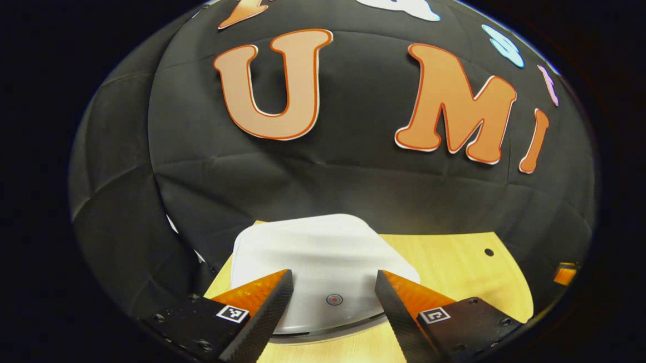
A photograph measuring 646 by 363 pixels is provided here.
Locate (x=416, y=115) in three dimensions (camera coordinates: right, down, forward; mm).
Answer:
(208, -174, 342)

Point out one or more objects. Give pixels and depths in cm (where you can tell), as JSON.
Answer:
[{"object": "small round button", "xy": [334, 299]}, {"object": "tabletop", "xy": [456, 264], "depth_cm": 44.6}, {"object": "lid", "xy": [316, 253]}]

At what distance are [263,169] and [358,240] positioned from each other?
36.6cm

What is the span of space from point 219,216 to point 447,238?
0.95 m

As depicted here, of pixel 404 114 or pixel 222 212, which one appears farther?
pixel 222 212

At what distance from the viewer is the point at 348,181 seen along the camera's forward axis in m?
0.48

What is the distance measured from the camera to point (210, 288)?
35.9 centimetres

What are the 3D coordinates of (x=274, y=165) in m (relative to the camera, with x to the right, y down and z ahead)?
(-0.137, -0.052, 0.489)

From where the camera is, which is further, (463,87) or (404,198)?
(404,198)

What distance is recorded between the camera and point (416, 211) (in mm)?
523

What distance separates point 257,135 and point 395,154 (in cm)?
35.3

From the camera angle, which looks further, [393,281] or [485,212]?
[485,212]

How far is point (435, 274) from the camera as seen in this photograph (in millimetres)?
432

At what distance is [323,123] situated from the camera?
1.263 ft

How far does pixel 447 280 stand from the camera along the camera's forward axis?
392 mm

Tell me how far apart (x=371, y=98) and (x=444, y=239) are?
664 millimetres

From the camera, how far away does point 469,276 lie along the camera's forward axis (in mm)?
376

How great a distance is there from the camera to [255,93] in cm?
36.0
